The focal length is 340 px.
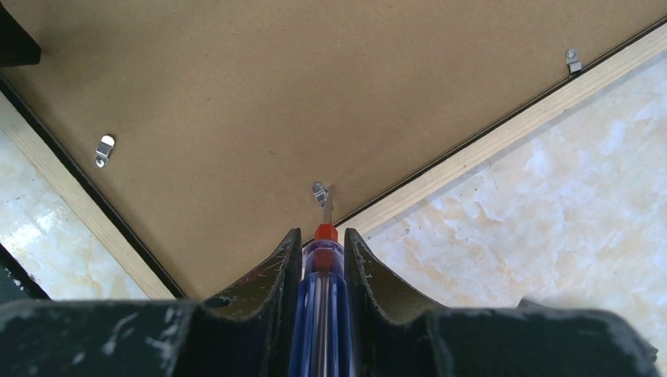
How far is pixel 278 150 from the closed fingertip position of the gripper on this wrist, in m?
0.094

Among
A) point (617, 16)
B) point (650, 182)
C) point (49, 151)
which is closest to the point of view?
point (49, 151)

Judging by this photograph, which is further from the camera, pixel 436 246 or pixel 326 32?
pixel 436 246

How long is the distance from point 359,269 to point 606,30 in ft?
0.836

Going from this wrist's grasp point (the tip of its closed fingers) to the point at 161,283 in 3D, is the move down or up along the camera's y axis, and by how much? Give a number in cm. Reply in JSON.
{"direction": "down", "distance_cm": 4.2}

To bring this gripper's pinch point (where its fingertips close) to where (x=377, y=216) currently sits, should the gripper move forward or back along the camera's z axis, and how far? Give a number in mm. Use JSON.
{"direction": "forward", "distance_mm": 78}

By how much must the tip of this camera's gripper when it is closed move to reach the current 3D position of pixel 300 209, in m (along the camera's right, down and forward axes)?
(-0.019, -0.008, 0.084)

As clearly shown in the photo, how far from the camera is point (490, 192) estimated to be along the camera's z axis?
0.818 ft

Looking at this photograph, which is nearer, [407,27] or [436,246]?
[407,27]

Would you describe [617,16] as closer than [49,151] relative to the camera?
No

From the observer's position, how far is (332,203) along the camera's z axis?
0.233 meters

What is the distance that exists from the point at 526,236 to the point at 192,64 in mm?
266

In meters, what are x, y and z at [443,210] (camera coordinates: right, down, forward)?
(0.080, 0.014, 0.250)

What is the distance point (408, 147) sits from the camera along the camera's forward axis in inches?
9.06

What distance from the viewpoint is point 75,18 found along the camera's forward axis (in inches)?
7.84

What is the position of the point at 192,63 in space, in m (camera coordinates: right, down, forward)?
(-0.087, -0.078, 0.207)

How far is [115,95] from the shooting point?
0.208 meters

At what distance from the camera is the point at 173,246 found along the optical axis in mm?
232

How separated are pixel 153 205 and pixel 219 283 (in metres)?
0.070

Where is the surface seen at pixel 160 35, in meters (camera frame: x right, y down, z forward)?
(-0.105, -0.093, 0.203)

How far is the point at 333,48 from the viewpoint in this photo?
0.216m

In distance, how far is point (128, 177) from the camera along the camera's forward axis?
0.219 m

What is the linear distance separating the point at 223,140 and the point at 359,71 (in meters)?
0.098

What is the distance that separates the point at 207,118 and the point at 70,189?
0.095 m

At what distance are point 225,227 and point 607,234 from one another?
29.1 centimetres

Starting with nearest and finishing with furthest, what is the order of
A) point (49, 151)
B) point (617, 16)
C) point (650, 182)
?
point (49, 151) → point (617, 16) → point (650, 182)

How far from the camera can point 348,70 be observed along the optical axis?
0.718 ft
